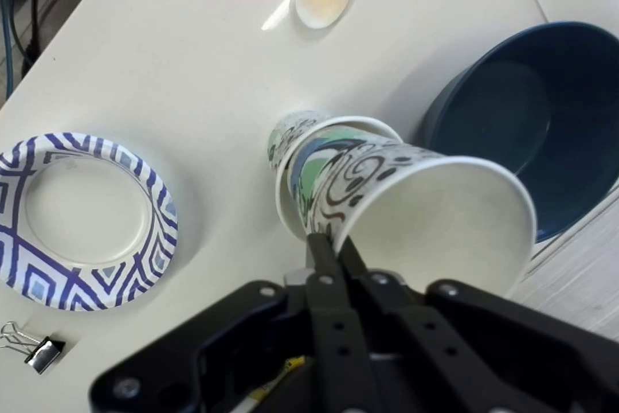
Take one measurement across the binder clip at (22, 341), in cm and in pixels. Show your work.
Actual size ≈ 5.6 cm
Opposite edges: (0, 330), (54, 359)
Apparent size = √((54 − 0)² + (359 − 330)²) = 61 px
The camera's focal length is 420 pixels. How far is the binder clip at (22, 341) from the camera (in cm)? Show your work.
Distance = focal length × actual size / apparent size = 420 × 5.6 / 61 = 38.6 cm
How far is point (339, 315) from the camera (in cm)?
10.2
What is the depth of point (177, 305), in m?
0.406
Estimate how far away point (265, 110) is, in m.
0.346
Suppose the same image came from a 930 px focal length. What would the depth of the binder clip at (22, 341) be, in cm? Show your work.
Distance = focal length × actual size / apparent size = 930 × 5.6 / 61 = 85.4 cm
